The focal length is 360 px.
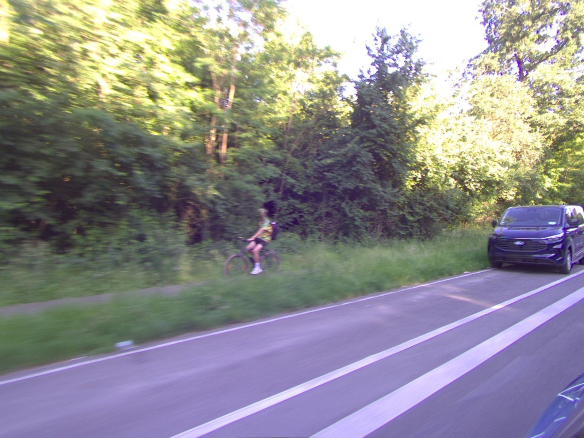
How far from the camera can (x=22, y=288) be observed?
22.6ft

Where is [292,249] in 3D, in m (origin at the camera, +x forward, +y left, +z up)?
(12.76, -0.02, -1.04)

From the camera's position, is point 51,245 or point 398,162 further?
point 398,162

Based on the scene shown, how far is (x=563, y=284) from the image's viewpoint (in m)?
8.44

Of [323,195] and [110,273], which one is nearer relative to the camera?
[110,273]

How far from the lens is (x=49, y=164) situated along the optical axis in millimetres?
7674

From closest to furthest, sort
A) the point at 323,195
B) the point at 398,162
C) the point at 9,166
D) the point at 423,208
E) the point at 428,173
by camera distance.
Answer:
the point at 9,166
the point at 398,162
the point at 323,195
the point at 428,173
the point at 423,208

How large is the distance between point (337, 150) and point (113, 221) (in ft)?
27.4

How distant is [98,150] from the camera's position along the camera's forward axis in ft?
27.1

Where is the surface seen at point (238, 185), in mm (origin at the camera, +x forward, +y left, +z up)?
(11480, 1691, 1035)

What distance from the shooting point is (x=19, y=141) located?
7.96 metres

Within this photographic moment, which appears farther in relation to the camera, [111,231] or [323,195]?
[323,195]

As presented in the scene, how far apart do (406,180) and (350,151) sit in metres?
5.11

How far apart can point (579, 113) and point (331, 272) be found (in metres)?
32.0

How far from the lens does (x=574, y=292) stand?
759 cm

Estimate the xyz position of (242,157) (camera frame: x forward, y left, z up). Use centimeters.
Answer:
(1293, 180, 213)

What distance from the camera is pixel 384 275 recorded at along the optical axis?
8.48m

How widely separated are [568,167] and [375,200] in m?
33.1

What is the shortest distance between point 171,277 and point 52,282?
2446mm

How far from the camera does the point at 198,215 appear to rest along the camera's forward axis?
12295 millimetres

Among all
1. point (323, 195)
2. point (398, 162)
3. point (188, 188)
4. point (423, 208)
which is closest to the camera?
point (188, 188)

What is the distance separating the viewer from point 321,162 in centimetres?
1477

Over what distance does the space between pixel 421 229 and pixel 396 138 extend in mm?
6024
